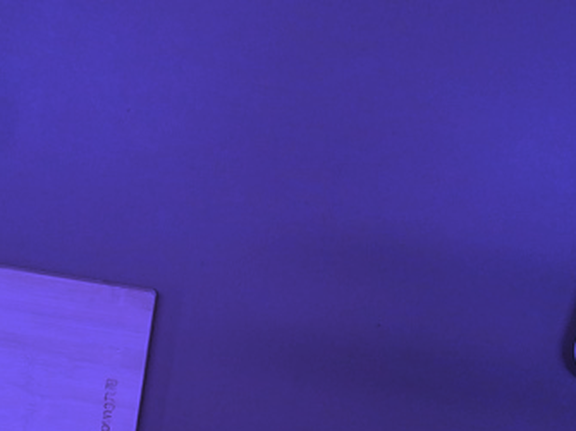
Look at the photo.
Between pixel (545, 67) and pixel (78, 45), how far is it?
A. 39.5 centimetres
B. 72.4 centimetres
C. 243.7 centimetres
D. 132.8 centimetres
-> A
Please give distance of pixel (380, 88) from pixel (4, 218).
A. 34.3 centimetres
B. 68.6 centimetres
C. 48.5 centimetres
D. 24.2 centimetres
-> A
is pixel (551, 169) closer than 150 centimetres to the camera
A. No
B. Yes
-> B
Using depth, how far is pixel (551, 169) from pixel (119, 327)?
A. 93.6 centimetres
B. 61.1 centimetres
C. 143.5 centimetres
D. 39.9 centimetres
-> D
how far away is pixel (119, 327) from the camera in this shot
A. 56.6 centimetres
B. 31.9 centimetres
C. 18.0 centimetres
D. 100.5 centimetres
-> A
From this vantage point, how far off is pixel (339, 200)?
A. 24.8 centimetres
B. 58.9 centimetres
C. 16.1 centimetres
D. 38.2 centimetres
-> B
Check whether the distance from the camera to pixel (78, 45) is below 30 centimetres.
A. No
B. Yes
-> A
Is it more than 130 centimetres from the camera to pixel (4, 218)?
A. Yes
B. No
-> B
